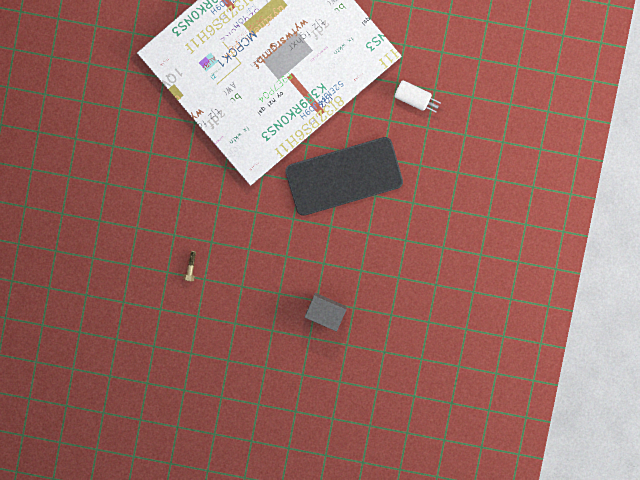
Query: Are the camera and the charger seen at (414, 96) more than 6m apart?
Result: no
Query: How far off is the phone seen at (344, 176) from whoever took this picture? Use a full sentence.
Result: As far as I can tell, the phone seen at (344, 176) is 2.39m from the camera.
Query: What distance separates the box seen at (267, 70) from the charger seen at (414, 96)? Use a full sentence.
Result: From the box seen at (267, 70) to the charger seen at (414, 96) it is 0.19m.
